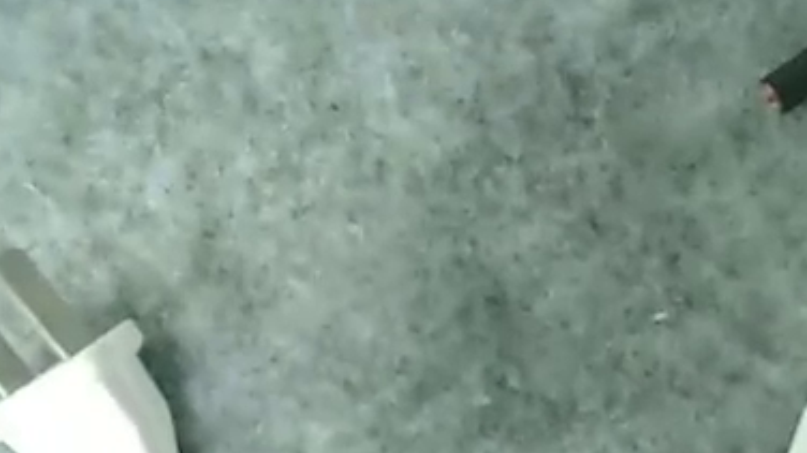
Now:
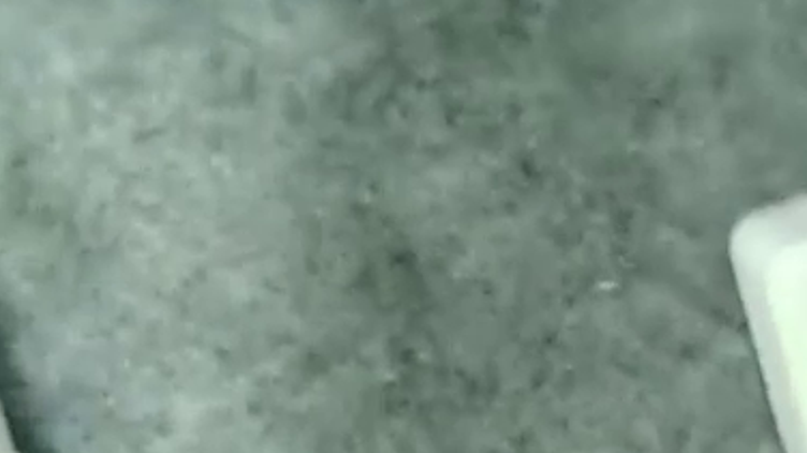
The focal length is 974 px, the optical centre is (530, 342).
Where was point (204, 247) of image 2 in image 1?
[340, 297]
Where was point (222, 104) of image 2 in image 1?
[358, 185]
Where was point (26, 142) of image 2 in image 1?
[213, 220]
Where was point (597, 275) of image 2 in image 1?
[654, 308]
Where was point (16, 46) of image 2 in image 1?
[213, 148]
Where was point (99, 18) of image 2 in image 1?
[274, 125]
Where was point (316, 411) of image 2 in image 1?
[423, 434]
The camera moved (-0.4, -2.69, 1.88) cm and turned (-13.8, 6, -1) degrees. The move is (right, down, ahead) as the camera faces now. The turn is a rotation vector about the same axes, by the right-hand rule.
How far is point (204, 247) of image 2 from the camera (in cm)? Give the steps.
In image 1: (340, 297)
Lens distortion: small
With the camera's turn undone = (340, 297) rotated by (13.8, -6, 1) degrees = (223, 45)
Shift in y = 45 - 247 = -202 px
Pixels from centre = 45 - 342 = -297 px
Depth = (focal length × move down - pixels from centre × move ahead) / shift = (974 × (-2.69) - (-297) × 1.88) / (-202) = (-2620.06 - (-558.36)) / (-202) = -2061.7 / (-202) = 10.2 cm
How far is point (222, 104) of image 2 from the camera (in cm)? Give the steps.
In image 1: (358, 185)
Lens distortion: small
With the camera's turn undone = (358, 185) rotated by (13.8, -6, 1) degrees = (238, -83)
Shift in y = -83 - 104 = -187 px
Pixels from centre = -83 - 342 = -425 px
Depth = (focal length × move down - pixels from centre × move ahead) / shift = (974 × (-2.69) - (-425) × 1.88) / (-187) = (-2620.06 - (-799)) / (-187) = -1821.06 / (-187) = 9.7 cm
